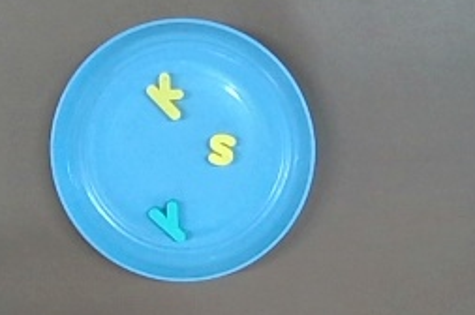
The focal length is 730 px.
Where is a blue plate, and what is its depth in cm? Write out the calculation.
Location: (104, 162)
Endpoints: (49, 150), (316, 150)
Apparent size = 316 - 49 = 267 px
Physical size ≈ 19.9 cm
Depth = focal length · physical size / apparent size = 730 · 19.9 / 267 = 54.4 cm
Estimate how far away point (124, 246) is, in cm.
56.2
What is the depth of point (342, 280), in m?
0.574
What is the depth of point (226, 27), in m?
0.532
